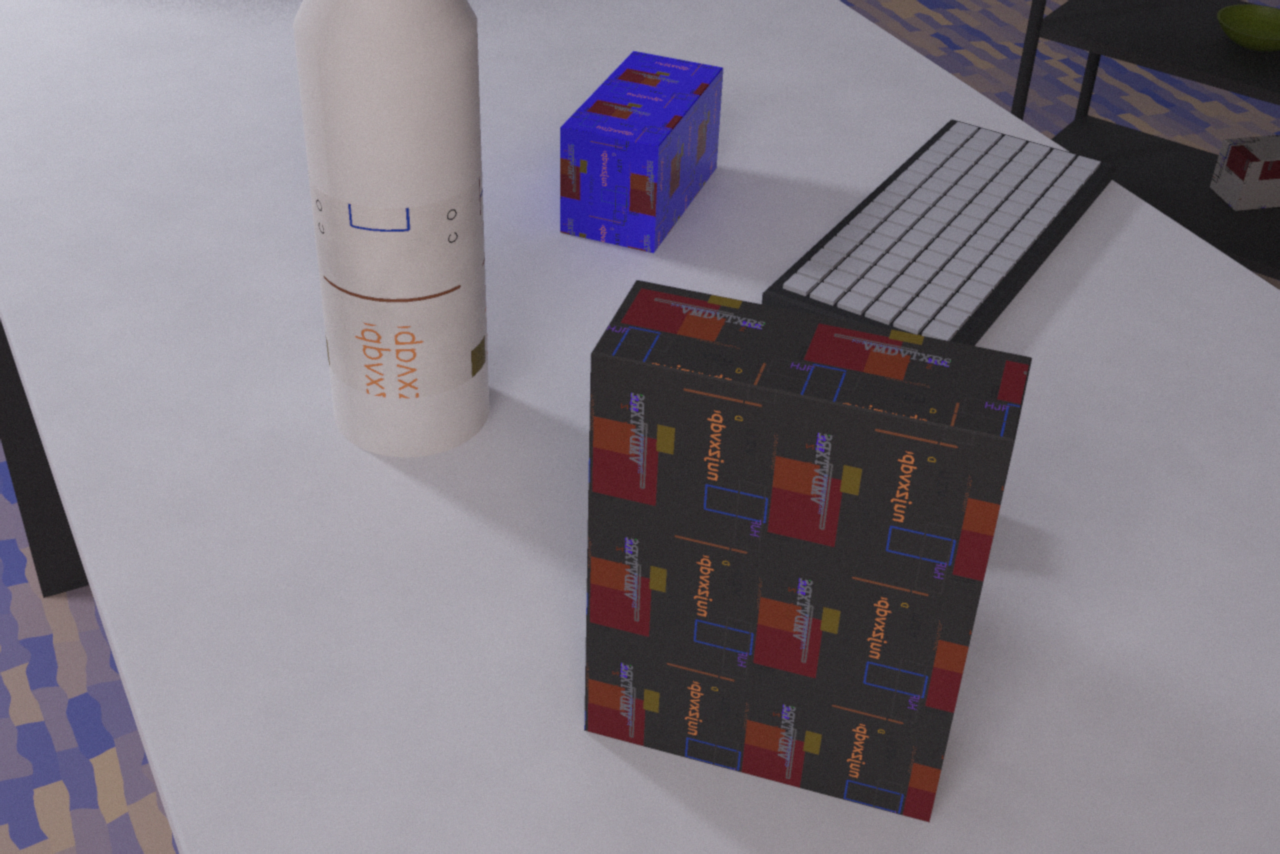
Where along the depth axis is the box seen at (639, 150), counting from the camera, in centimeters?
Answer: ~100.0 centimetres
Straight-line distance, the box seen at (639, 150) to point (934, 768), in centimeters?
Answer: ~48.9 centimetres
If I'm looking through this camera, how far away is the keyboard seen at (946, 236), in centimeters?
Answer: ~103.8 centimetres
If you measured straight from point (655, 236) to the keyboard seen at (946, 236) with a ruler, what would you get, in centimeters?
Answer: ~19.3 centimetres
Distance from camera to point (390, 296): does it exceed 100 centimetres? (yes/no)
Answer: no
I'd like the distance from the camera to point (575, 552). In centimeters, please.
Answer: ~80.1 centimetres
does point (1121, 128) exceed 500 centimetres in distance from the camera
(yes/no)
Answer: no
